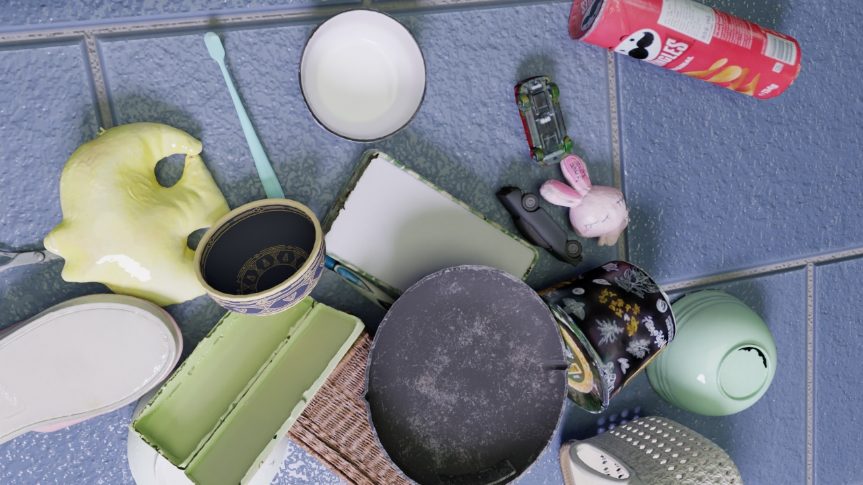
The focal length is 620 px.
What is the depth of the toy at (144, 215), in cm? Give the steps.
Edges: (164, 124), (120, 294)
Physical span ≈ 15.6 cm
Span in pixels = √((164 − 120)² + (294 − 124)²) = 176 px
Distance = focal length × physical span / span in pixels = 620 × 15.6 / 176 = 55.0 cm
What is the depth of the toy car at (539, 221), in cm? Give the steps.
Edges: (502, 186), (576, 266)
Physical span ≈ 11.3 cm
Span in pixels = √((576 − 502)² + (266 − 186)²) = 109 px
Distance = focal length × physical span / span in pixels = 620 × 11.3 / 109 = 64.3 cm
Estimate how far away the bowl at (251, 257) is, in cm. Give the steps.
Edges: (194, 257), (324, 256)
Physical span ≈ 11.7 cm
Span in pixels = √((324 − 194)² + (257 − 256)²) = 130 px
Distance = focal length × physical span / span in pixels = 620 × 11.7 / 130 = 55.8 cm
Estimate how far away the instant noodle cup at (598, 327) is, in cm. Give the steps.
Edges: (568, 280), (605, 409)
Physical span ≈ 13.9 cm
Span in pixels = √((605 − 568)² + (409 − 280)²) = 134 px
Distance = focal length × physical span / span in pixels = 620 × 13.9 / 134 = 64.3 cm
